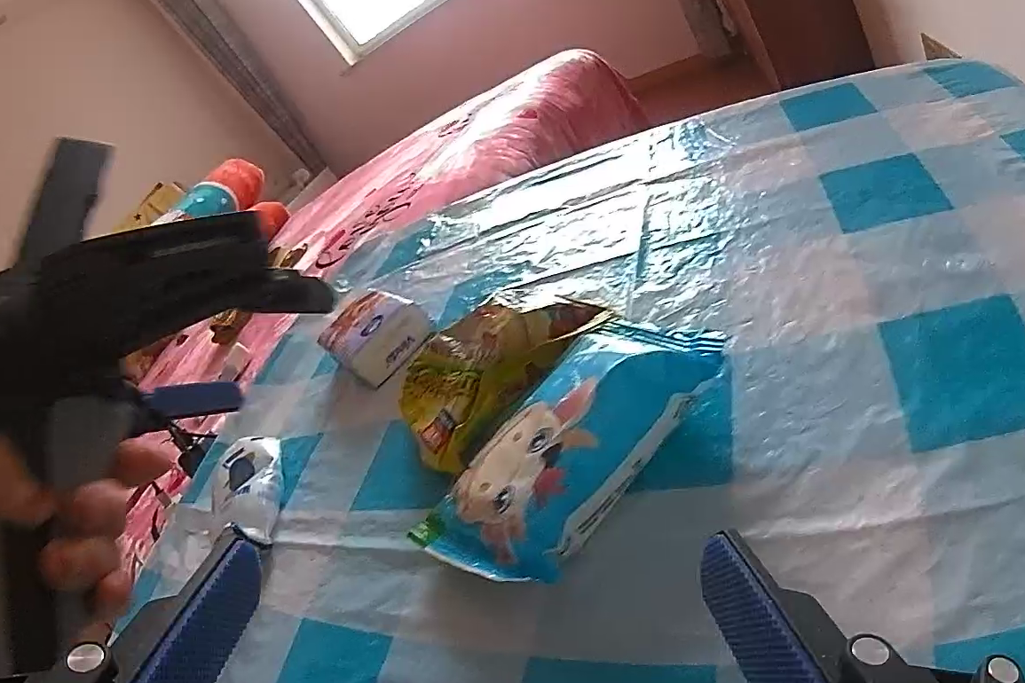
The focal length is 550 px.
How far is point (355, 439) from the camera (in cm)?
28.6
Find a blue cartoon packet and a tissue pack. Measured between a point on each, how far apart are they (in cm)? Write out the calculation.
Blue cartoon packet: pixel (571, 456), depth ≈ 15.1 cm
Tissue pack: pixel (375, 332), depth ≈ 30.1 cm
Difference across the image ≈ 9.9 cm
Depth difference = 30.1 − 15.1 = 15.0 cm
Distance = √(difference across the image² + depth difference²) = √(9.9² + 15.0²) = 18.0 cm
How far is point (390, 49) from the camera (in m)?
2.426
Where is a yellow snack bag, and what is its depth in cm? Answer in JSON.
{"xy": [482, 367], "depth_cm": 21.7}
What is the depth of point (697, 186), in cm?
27.3
